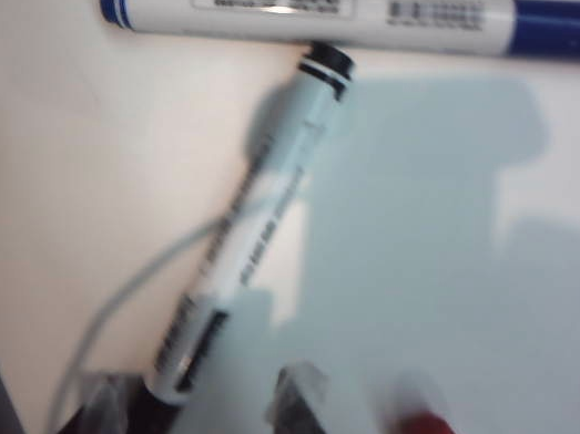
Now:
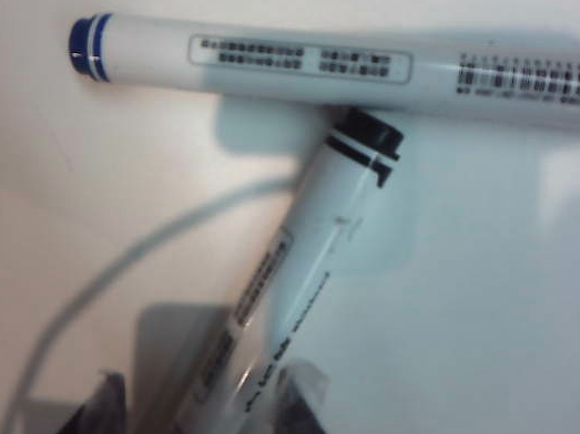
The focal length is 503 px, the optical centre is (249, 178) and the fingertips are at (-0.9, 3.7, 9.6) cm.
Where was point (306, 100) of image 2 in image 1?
[281, 35]
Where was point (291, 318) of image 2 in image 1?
[273, 204]
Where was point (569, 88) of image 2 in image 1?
[465, 17]
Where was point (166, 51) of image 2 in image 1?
[174, 0]
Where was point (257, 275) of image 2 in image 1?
[247, 173]
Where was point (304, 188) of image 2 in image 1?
[280, 103]
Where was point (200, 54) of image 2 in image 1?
[200, 0]
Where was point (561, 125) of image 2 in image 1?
[463, 49]
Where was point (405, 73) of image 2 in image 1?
[350, 11]
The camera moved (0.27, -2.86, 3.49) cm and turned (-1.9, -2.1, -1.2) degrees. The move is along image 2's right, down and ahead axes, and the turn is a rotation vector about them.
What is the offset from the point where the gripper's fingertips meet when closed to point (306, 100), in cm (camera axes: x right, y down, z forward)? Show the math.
In image 1: (281, 35)
Lens distortion: small
Without the rotation = (281, 35) rotated by (1.9, 2.1, 1.2) degrees = (303, 17)
Shift in y = 17 - 100 = -83 px
Pixels from centre = 17 - 178 = -161 px
Depth = (focal length · move down - pixels from centre · move ahead) / shift = (503 · (-2.86) - (-161) · 3.49) / (-83) = (-1438.58 - (-561.89)) / (-83) = -876.69 / (-83) = 10.6 cm
Right of the camera = (x - centre x) · depth / focal length = (306 - 249) · 10.6 / 503 = 1.2 cm
Down from the camera = (y - centre y) · depth / focal length = (100 - 178) · 10.6 / 503 = -1.6 cm
Offset = (right, down, depth) - fingertips = (1.2, -1.6, 10.6) - (-0.9, 3.7, 9.6) = (2.1, -5.3, 1.0) cm
Between the fingers? no
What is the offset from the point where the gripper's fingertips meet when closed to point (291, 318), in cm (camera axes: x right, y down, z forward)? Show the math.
In image 1: (273, 204)
Lens distortion: small
Without the rotation = (273, 204) rotated by (1.9, 2.1, 1.2) degrees = (291, 188)
Shift in y = 188 - 318 = -130 px
Pixels from centre = 188 - 178 = 10 px
Depth = (focal length · move down - pixels from centre · move ahead) / shift = (503 · (-2.86) - 10 · 3.49) / (-130) = (-1438.58 - 34.9) / (-130) = -1473.48 / (-130) = 11.3 cm
Right of the camera = (x - centre x) · depth / focal length = (291 - 249) · 11.3 / 503 = 0.9 cm
Down from the camera = (y - centre y) · depth / focal length = (318 - 178) · 11.3 / 503 = 3.1 cm
Offset = (right, down, depth) - fingertips = (0.9, 3.1, 11.3) - (-0.9, 3.7, 9.6) = (1.8, -0.6, 1.7) cm
Between the fingers? no
